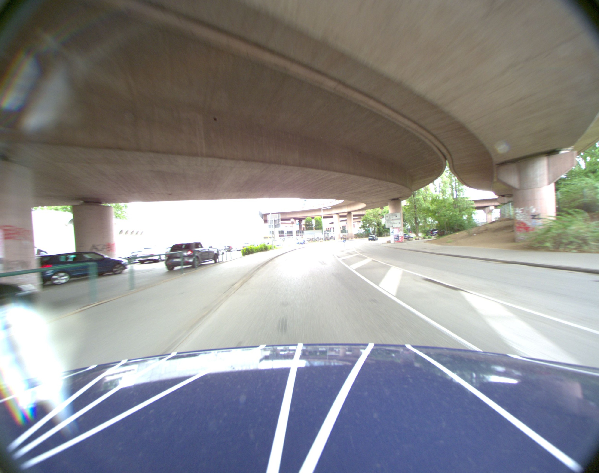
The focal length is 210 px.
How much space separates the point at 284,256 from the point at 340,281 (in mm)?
11551

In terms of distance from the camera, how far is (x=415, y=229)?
52.0 metres

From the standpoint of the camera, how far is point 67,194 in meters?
11.6

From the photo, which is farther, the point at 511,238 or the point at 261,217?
the point at 261,217

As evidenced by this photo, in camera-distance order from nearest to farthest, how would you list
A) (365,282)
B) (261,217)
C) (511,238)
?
(365,282) → (511,238) → (261,217)

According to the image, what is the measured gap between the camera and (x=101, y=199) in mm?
13265

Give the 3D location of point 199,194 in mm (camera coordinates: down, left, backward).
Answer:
(-3149, 7213, -15022)

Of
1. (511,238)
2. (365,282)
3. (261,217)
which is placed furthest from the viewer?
(261,217)

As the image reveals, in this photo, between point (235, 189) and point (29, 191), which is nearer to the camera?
point (29, 191)

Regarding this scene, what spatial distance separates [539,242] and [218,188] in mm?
21150

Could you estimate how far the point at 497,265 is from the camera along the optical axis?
10.1 m

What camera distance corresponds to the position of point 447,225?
3360cm

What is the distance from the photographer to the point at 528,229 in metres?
15.2

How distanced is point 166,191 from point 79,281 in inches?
266

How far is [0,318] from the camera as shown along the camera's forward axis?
12.7 ft

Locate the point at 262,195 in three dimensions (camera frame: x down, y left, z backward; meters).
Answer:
(-3.69, 3.23, -17.93)

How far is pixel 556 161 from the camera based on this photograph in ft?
46.7

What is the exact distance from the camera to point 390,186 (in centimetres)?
2211

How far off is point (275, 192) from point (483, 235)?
2144cm

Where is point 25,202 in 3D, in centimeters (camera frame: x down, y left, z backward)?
(-129, 982, -749)

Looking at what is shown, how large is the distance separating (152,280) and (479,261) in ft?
54.0

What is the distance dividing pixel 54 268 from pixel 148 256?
38.2 feet

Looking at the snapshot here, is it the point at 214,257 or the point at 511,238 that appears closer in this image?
the point at 214,257
